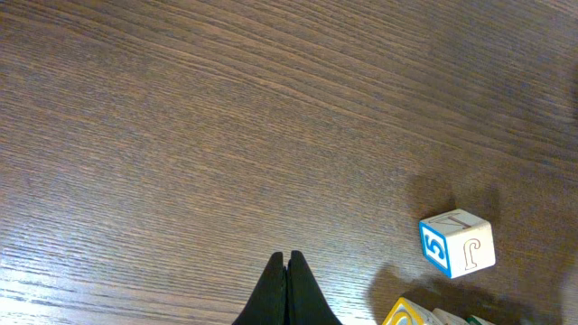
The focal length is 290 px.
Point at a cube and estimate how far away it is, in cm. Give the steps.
Location: (454, 231)
Endpoints: (423, 253), (491, 232)
Apparent size = √((491 - 423)² + (253 - 232)²) = 71 px
Actual size ≈ 4.5 cm
Depth = focal length × actual size / apparent size = 290 × 4.5 / 71 = 18.4 cm
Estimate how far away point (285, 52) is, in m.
0.177
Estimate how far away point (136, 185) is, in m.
0.178
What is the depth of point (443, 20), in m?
0.187
